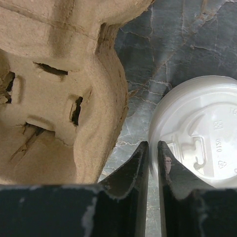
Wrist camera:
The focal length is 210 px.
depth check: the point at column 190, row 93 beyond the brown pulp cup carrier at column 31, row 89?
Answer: No.
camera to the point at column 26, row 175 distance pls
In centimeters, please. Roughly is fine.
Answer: ~14 centimeters.
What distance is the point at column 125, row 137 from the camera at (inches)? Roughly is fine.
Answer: ~8 inches.
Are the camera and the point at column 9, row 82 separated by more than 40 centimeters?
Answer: No.
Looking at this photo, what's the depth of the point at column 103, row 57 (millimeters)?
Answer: ~107 millimeters.
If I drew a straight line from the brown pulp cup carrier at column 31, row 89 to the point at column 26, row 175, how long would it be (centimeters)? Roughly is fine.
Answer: ~6 centimeters.
